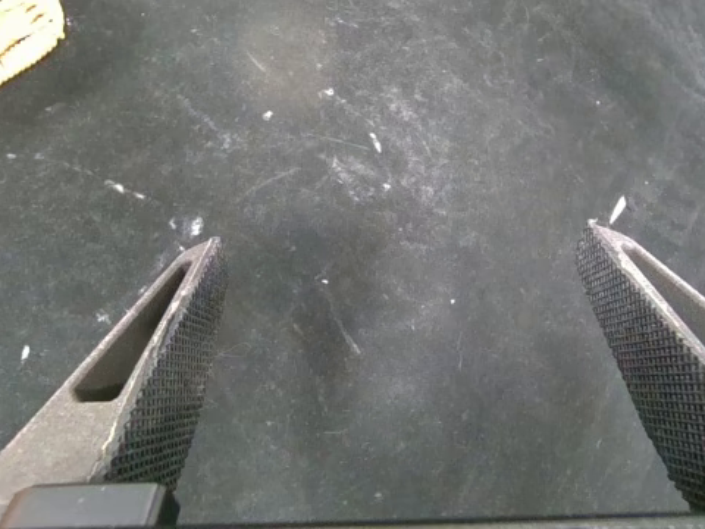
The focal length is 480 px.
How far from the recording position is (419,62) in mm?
271

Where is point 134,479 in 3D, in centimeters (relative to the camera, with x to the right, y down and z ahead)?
(-3.4, 3.4, 7.5)

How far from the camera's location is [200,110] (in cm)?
22.7

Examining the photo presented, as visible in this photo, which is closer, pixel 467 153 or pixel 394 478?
pixel 394 478

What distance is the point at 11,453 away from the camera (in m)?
0.07

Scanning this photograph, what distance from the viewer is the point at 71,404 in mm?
77

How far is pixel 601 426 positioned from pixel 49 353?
240mm

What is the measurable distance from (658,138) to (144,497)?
34.4 centimetres

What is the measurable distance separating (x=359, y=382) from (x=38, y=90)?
0.19 meters

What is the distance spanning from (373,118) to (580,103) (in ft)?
0.46

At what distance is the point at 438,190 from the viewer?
24.5 centimetres

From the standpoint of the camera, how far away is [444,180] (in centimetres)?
24.8

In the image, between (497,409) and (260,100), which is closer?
(497,409)

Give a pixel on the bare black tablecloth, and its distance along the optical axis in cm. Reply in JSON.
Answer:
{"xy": [388, 132], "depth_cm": 24.9}

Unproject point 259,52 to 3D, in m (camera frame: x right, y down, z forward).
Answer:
(-0.048, -0.111, 0.247)

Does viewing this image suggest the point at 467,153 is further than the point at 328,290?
Yes

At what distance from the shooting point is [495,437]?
0.682ft

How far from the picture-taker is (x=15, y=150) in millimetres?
201
